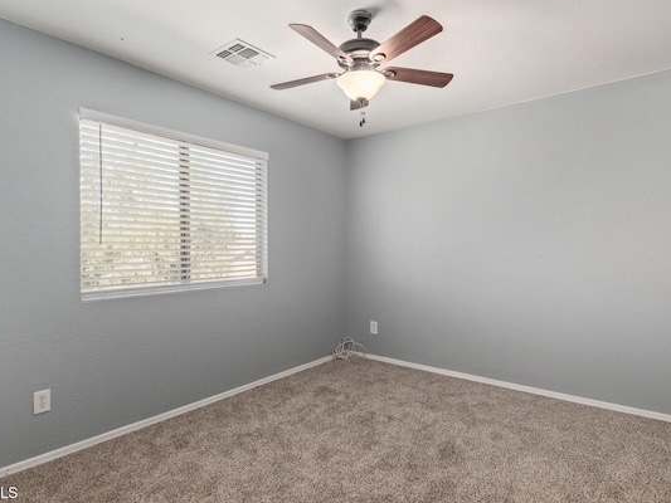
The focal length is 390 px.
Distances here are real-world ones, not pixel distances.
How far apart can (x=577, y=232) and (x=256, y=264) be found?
8.67ft

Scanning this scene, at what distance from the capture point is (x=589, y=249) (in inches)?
119

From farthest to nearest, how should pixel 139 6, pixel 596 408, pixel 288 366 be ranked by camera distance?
1. pixel 288 366
2. pixel 596 408
3. pixel 139 6

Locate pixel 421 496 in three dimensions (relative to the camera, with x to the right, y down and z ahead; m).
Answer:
(0.41, 1.18, 1.90)

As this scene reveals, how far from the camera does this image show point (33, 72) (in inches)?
85.3

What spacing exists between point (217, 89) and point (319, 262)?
1903 millimetres

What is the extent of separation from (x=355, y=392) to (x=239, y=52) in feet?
8.73

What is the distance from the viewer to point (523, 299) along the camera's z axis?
11.0 ft

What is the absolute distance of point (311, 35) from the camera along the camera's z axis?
5.69ft

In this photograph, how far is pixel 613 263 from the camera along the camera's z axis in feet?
9.64

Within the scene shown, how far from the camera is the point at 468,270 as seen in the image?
3645 mm

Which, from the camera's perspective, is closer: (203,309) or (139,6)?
(139,6)

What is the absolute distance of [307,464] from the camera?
7.14ft

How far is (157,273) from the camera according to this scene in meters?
2.76

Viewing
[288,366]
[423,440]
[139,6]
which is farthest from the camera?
[288,366]

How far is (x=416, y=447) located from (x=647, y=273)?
2.06m

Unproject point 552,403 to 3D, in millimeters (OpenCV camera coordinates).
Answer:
(1666, 1169, 3060)

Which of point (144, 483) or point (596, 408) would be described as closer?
point (144, 483)

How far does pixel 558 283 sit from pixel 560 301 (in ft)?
0.46

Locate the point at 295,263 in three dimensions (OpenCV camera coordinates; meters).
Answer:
(-0.40, 0.12, 3.84)

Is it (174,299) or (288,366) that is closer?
(174,299)

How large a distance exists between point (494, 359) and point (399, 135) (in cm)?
234

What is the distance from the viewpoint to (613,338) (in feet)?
9.67
